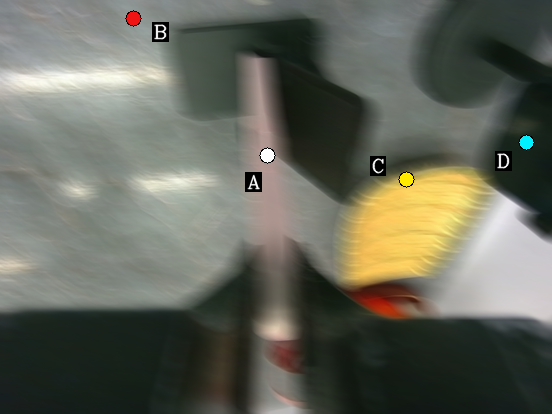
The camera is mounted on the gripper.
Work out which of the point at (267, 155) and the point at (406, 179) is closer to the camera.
The nearer one is the point at (267, 155).
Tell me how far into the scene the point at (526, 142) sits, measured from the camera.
Roughly 7.9 in from the viewpoint.
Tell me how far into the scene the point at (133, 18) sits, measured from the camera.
Depth: 9.1 in.
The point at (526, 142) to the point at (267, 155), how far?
Approximately 6.5 in.
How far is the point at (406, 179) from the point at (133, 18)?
Close to 11.6 in.
